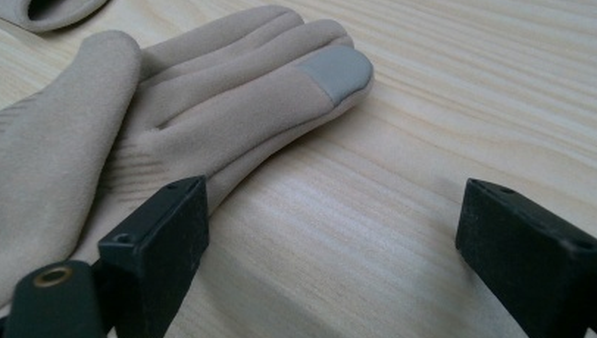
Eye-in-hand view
How much distance separates the camera from the glove at column 211, row 90? Reply in plain English. The depth of the glove at column 211, row 90 is 108 millimetres.
How much distance separates the camera from the spot at pixel column 34, row 30? Reply in plain English. The depth of the spot at pixel column 34, row 30 is 148 millimetres.
How much distance separates the camera from the spot at pixel column 522, row 203? Reply in plain English. The depth of the spot at pixel column 522, row 203 is 69 millimetres.
How much distance separates the camera from the spot at pixel column 211, row 11? Reply in plain English. The depth of the spot at pixel column 211, row 11 is 159 millimetres.
How much distance separates the camera from the spot at pixel column 402, row 324? Reply in plain English. The depth of the spot at pixel column 402, row 324 is 92 millimetres.
